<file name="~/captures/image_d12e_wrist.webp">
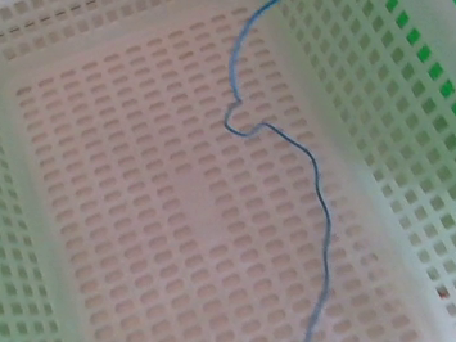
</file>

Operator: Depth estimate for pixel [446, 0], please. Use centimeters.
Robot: 24.3
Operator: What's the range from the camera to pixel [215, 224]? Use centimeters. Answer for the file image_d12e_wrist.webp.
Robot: 30.3
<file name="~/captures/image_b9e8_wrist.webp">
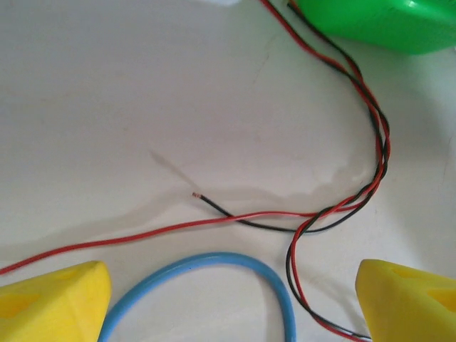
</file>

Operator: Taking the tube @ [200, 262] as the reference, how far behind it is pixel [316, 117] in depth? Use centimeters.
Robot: 6.5
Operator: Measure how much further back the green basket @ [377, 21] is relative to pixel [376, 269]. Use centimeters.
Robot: 14.9
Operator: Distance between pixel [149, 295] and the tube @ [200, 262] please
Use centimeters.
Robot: 4.0
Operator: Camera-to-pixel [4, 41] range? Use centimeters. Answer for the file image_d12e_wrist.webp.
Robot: 32.0
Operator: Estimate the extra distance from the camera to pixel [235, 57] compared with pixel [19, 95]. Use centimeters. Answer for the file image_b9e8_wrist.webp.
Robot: 6.6
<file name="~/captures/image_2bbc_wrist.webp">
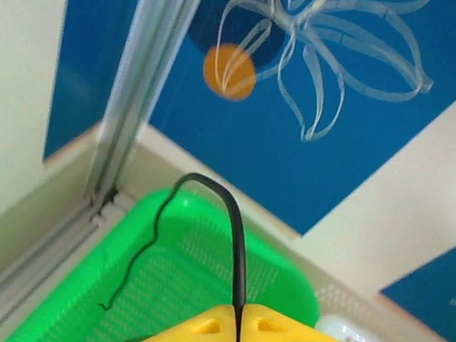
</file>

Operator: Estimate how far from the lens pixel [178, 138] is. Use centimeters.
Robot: 50.8
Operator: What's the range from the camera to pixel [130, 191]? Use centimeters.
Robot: 60.7
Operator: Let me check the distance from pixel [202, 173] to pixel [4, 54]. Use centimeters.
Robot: 29.7
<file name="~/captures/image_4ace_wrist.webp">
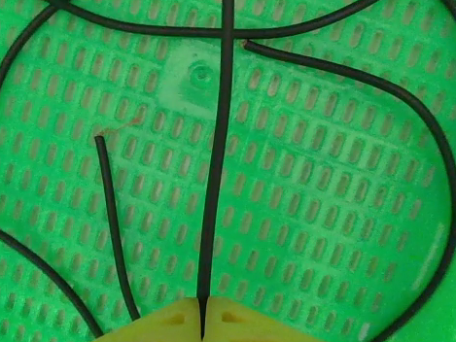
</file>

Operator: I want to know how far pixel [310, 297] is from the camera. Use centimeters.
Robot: 13.7
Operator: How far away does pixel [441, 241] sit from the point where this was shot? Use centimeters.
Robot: 13.5
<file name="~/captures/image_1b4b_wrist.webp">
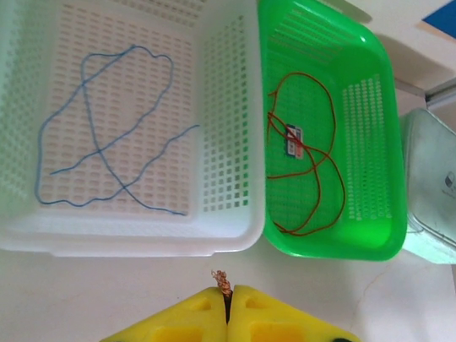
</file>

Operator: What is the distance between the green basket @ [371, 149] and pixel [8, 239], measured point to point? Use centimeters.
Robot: 50.8
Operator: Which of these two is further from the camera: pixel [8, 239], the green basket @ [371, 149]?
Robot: green basket @ [371, 149]
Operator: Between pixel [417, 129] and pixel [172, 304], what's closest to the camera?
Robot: pixel [172, 304]
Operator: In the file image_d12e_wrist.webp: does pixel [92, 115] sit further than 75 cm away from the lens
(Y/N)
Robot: N.
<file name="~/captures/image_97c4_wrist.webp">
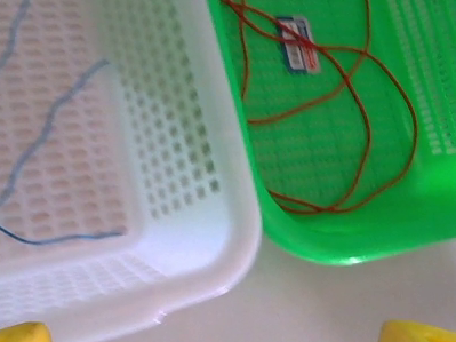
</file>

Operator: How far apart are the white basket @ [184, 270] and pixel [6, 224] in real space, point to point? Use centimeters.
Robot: 13.0
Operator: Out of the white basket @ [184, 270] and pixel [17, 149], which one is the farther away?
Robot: pixel [17, 149]
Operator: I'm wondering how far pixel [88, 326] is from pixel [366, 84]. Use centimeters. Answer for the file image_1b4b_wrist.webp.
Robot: 55.0
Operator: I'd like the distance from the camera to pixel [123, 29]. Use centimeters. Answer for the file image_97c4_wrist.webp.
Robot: 30.1
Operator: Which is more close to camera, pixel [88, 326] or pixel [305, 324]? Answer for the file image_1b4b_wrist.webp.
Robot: pixel [305, 324]
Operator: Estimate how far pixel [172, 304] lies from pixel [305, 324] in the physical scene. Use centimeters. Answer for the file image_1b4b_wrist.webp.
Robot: 35.7
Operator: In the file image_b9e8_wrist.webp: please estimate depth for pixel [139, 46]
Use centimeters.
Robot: 20.8
